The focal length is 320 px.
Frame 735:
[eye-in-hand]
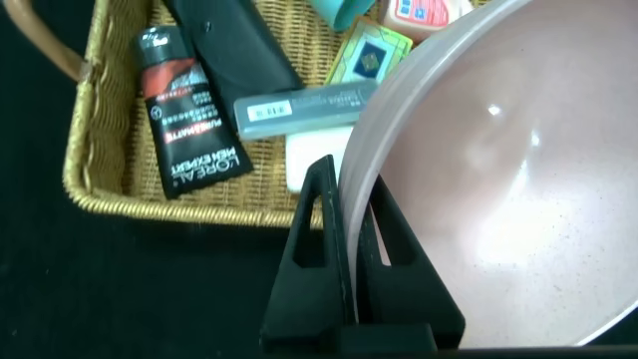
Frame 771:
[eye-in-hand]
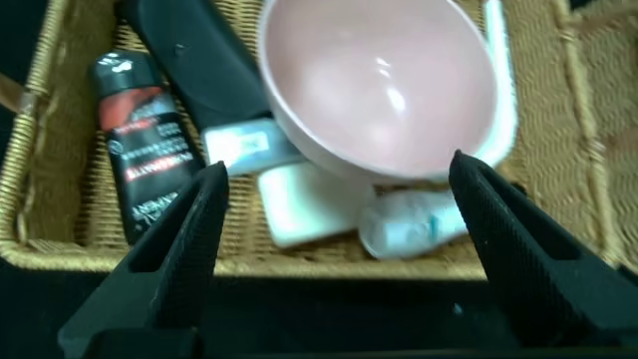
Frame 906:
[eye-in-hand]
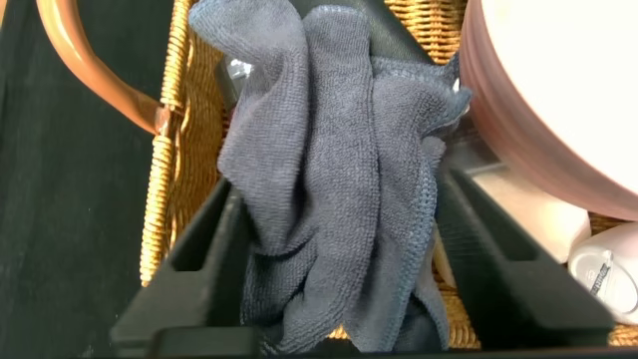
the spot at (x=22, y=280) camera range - 9 inches
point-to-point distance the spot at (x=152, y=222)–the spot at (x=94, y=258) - 4 inches
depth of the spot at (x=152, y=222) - 6 inches
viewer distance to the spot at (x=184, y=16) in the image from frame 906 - 7 inches
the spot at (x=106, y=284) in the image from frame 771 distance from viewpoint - 3 inches
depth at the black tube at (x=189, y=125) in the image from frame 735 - 10 inches
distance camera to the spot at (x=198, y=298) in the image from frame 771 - 4 inches
